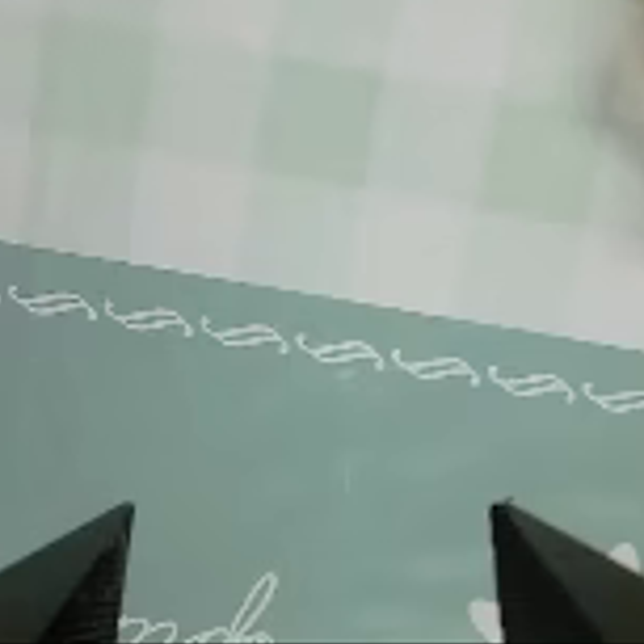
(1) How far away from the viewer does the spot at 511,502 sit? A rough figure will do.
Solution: 0.37 meters
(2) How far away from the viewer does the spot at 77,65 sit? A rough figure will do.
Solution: 0.34 meters
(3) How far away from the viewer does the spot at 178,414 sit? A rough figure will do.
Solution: 0.36 meters
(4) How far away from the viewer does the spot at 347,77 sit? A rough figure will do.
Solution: 0.34 meters
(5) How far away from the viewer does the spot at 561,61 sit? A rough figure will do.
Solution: 0.34 meters
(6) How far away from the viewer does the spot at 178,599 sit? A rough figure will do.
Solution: 0.37 meters
